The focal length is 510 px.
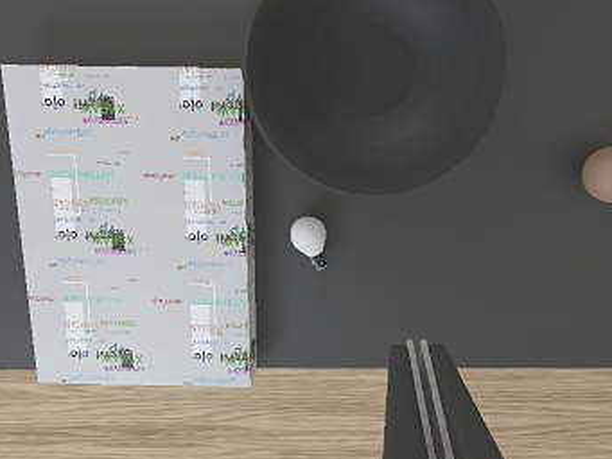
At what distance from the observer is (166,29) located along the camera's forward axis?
14.48 inches

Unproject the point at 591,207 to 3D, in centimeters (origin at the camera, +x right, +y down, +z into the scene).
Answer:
(21.8, -1.7, 37.9)

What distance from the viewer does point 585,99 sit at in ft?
1.170

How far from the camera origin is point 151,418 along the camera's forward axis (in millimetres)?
1453

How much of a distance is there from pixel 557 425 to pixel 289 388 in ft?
2.338

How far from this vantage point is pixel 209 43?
0.368 meters

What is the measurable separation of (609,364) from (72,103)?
457mm

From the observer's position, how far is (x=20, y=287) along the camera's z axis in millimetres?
436

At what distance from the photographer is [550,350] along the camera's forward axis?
1.364 ft

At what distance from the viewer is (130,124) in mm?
360

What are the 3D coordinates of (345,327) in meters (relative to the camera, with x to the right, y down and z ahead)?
(0.033, 0.078, 0.424)

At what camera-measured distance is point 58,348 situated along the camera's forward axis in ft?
1.362
